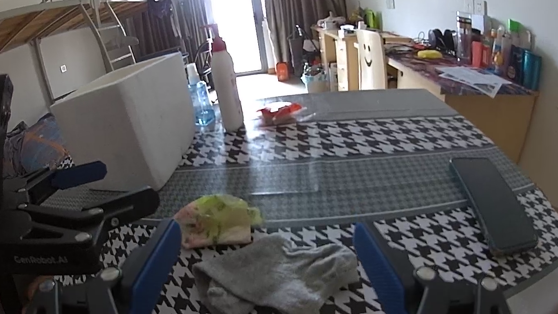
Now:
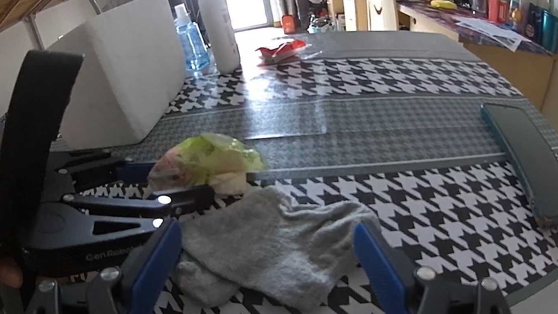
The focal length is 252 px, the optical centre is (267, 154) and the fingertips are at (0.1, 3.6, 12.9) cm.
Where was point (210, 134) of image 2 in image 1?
[222, 192]
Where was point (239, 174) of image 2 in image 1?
[245, 227]
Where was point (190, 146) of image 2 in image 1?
[205, 202]
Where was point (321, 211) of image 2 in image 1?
[314, 251]
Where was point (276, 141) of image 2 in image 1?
[278, 197]
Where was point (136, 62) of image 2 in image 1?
[159, 121]
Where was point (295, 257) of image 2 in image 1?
[295, 283]
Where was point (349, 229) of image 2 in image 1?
[334, 262]
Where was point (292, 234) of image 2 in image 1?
[293, 268]
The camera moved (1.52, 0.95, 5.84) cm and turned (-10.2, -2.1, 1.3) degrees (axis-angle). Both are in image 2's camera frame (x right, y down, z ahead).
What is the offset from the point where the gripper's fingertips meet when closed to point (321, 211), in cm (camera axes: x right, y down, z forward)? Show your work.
Match in image 1: (314, 251)
Lens distortion: small
With the camera's turn undone = (314, 251) rotated by (10.2, 2.1, -1.3) degrees = (323, 202)
Parallax in y = 202 − 211 = -9 px, too small to triangulate
Depth by eye ≈ 14.9 cm
Right of the camera = (x − centre x) × depth / focal length = (321 − 267) × 14.9 / 252 = 3.2 cm
Down from the camera = (y − centre y) × depth / focal length = (211 − 154) × 14.9 / 252 = 3.4 cm
Offset = (right, down, depth) − fingertips = (3.2, 3.4, 14.9) − (0.1, 3.6, 12.9) = (3.1, -0.2, 2.0) cm
Between the fingers? no
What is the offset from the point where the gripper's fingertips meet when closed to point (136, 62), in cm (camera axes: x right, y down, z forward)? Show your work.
Match in image 1: (159, 121)
Lens distortion: too large to triangulate
Depth by eye ≈ 25.2 cm
Right of the camera ≈ -15.4 cm
Down from the camera ≈ -10.9 cm
Offset = (right, down, depth) − fingertips = (-15.4, -10.9, 25.2) − (0.1, 3.6, 12.9) = (-15.5, -14.5, 12.3) cm
Between the fingers? no
